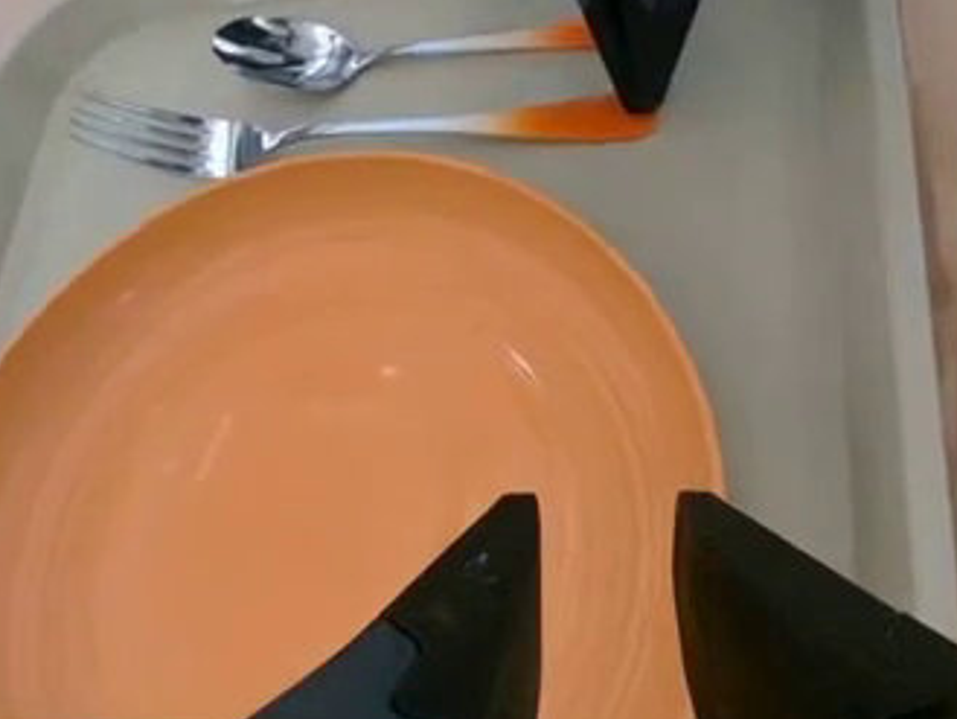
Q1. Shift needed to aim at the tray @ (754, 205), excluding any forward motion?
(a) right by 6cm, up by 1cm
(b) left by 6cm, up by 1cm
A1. (a)

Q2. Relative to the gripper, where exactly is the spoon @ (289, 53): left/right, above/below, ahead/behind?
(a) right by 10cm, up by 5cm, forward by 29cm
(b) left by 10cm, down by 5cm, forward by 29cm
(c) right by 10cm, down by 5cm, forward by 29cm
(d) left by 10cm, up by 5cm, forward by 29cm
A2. (d)

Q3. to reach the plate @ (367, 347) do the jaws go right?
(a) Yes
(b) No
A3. (b)

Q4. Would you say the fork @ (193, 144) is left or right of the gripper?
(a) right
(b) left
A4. (b)

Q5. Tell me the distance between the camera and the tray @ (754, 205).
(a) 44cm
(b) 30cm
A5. (b)

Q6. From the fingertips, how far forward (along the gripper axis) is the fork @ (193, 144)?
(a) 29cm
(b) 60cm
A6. (a)

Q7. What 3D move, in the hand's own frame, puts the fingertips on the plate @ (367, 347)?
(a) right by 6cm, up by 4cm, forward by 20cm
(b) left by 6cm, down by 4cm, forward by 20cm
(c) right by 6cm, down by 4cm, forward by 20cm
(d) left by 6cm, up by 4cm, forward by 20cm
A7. (b)

